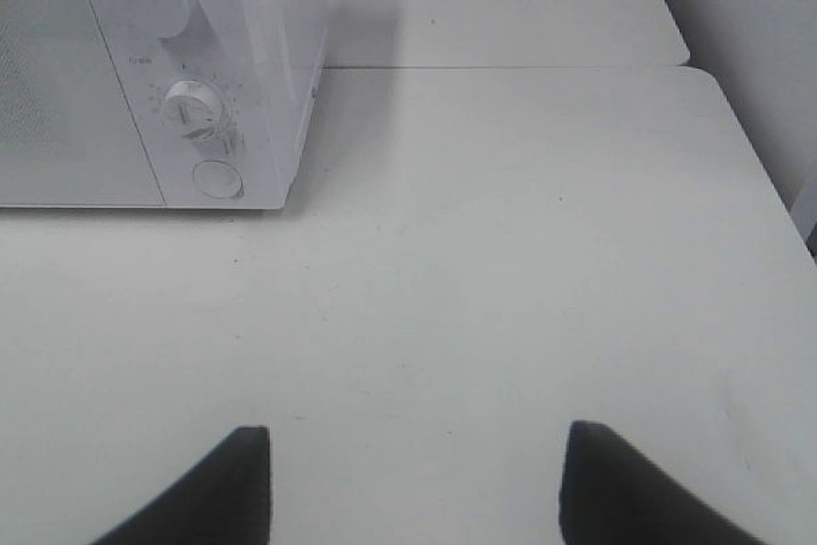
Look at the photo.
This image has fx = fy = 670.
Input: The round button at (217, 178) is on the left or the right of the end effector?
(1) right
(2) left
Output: 2
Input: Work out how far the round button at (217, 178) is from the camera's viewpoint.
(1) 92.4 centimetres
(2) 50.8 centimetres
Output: 2
